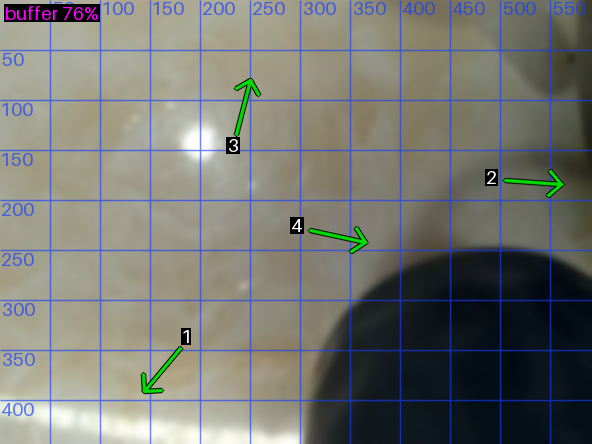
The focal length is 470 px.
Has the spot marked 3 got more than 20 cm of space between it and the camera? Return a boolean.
false

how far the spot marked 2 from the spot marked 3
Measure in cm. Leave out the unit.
11.6

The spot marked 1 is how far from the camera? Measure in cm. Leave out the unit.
15.9

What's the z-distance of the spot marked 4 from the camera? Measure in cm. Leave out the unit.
15.7

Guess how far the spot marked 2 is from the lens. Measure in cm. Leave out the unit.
15.5

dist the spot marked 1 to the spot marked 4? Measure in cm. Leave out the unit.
9.4

